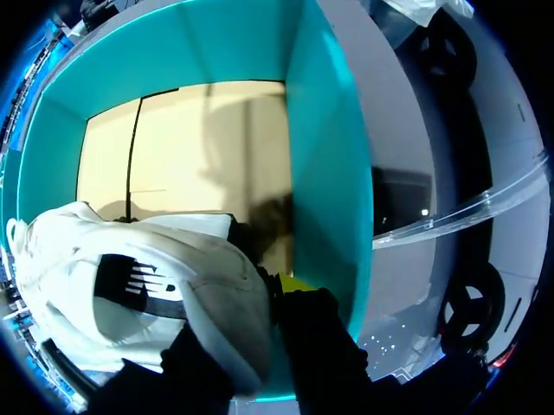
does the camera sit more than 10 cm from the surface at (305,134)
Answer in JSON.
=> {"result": true}
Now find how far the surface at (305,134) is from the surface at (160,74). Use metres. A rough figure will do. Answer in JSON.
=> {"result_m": 0.20}
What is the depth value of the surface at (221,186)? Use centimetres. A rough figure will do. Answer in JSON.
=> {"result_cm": 20}
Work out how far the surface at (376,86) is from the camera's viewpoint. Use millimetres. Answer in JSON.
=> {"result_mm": 224}
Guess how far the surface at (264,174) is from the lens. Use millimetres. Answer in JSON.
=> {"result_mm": 205}
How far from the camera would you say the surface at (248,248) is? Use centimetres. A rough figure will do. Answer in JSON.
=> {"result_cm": 20}
